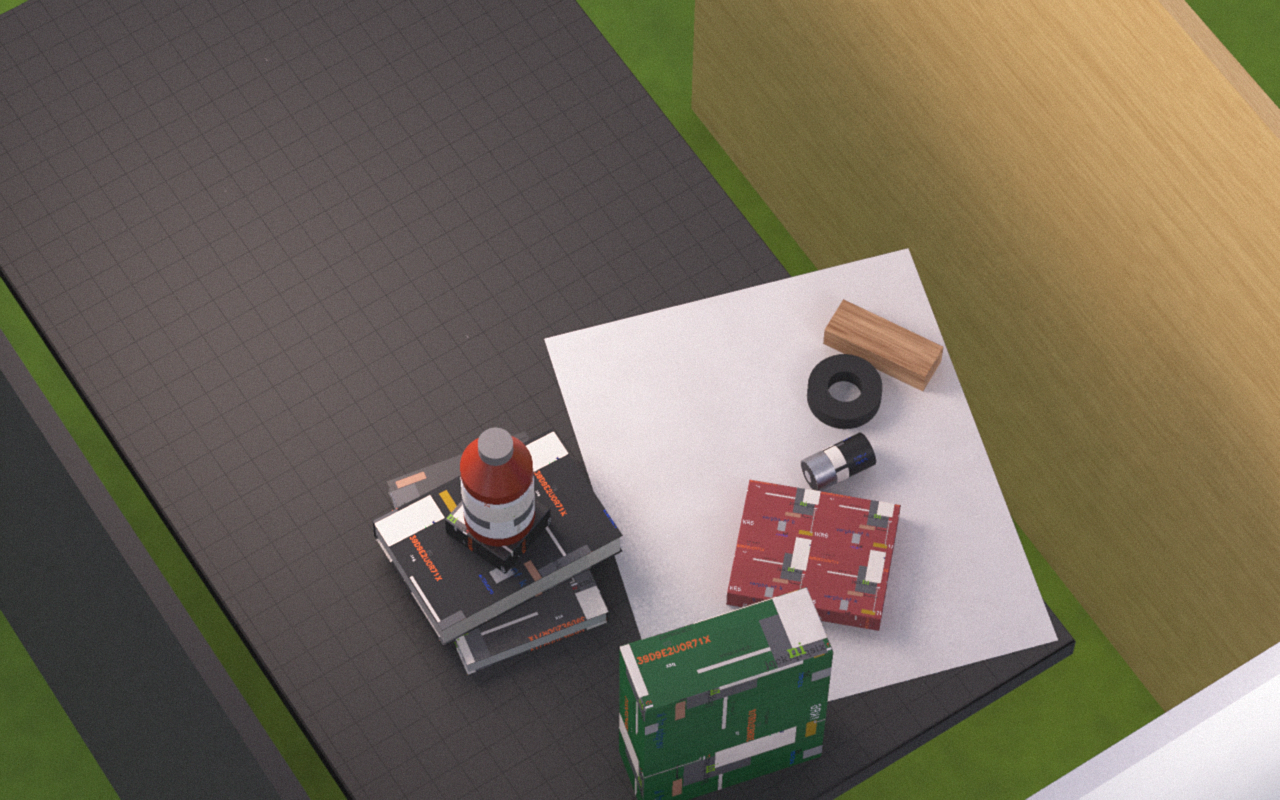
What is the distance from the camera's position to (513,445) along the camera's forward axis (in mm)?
3260

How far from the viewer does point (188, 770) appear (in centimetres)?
361.2

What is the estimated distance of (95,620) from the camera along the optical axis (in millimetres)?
3664

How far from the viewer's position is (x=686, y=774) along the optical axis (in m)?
3.257

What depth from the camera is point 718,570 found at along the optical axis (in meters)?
3.417

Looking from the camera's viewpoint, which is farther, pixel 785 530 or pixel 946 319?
pixel 946 319

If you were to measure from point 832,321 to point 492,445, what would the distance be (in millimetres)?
424

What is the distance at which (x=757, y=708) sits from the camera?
3.188 meters

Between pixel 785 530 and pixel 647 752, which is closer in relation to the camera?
pixel 647 752

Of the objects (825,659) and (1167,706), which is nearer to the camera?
(825,659)

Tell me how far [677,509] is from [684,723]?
0.331 m

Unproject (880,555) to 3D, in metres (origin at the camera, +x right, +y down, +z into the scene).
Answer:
(0.215, 0.139, 3.398)

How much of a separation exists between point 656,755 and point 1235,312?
31.15 inches

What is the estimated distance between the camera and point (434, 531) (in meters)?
3.375

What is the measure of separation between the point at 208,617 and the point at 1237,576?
1.186 metres

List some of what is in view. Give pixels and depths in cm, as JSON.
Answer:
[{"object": "book", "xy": [474, 583], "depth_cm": 335.0}]

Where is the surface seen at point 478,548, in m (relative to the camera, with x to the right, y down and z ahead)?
(-0.142, 0.131, 3.350)

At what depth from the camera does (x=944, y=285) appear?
4241 millimetres
